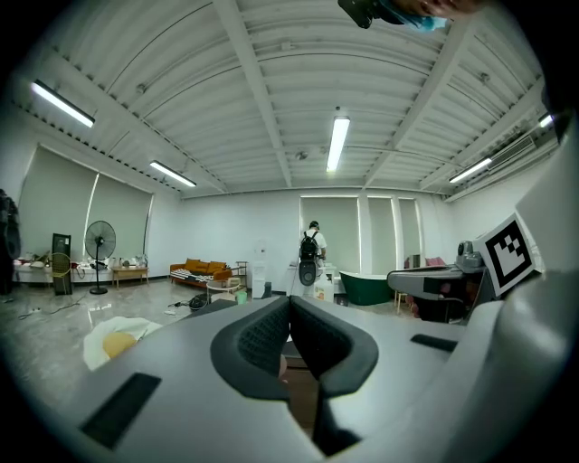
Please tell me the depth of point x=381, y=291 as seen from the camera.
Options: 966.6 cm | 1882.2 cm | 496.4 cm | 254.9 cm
254.9 cm

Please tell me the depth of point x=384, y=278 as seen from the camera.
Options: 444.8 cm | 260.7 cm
260.7 cm

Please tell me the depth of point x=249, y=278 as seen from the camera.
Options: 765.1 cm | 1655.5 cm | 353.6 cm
353.6 cm

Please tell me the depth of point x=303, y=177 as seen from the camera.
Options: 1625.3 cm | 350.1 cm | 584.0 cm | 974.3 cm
350.1 cm

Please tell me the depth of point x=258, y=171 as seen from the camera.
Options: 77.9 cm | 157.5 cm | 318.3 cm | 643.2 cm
318.3 cm

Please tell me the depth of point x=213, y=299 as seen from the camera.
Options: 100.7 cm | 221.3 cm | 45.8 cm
221.3 cm

